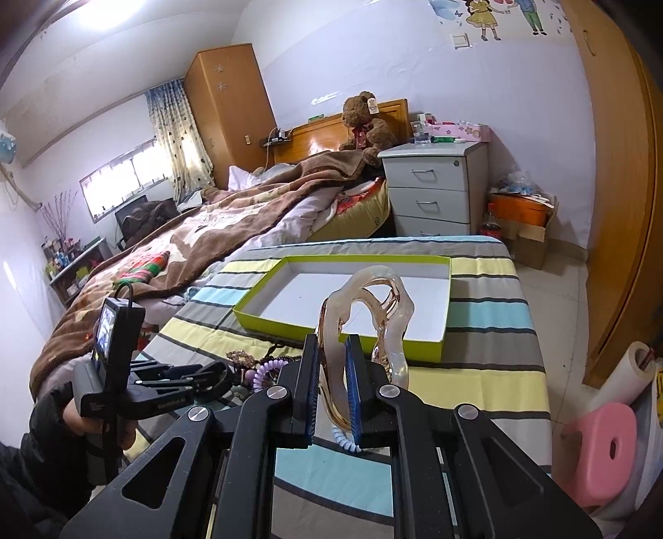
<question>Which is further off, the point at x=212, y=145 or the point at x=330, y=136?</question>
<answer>point at x=212, y=145</answer>
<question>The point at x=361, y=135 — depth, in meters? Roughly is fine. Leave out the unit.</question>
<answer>1.2</answer>
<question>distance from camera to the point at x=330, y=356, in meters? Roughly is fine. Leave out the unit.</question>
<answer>0.1</answer>
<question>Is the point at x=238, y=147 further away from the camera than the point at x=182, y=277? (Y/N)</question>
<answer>Y</answer>
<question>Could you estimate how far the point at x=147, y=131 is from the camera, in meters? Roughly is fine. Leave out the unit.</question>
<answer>1.9</answer>
